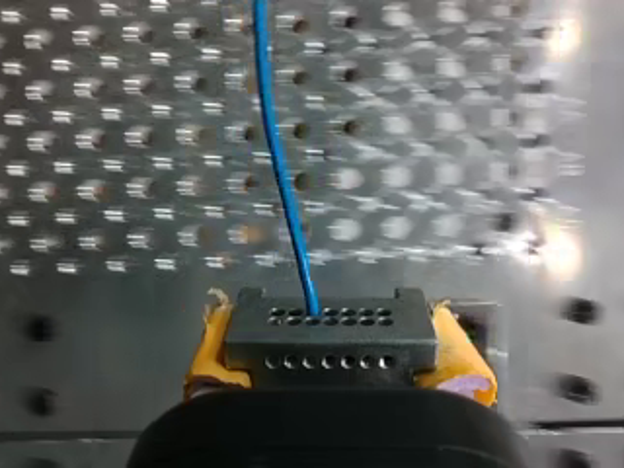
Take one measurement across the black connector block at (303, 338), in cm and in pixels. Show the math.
Actual size ~ 4.2 cm
Edges: (227, 338), (435, 338)
Apparent size = 435 - 227 = 208 px
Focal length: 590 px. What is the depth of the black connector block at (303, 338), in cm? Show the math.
Distance = focal length * actual size / apparent size = 590 * 4.2 / 208 = 11.9 cm
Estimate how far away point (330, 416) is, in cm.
8.2
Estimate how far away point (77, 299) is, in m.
0.236
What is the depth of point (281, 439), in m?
0.078
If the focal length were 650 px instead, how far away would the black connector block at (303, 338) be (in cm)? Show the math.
Distance = focal length * actual size / apparent size = 650 * 4.2 / 208 = 13.1 cm
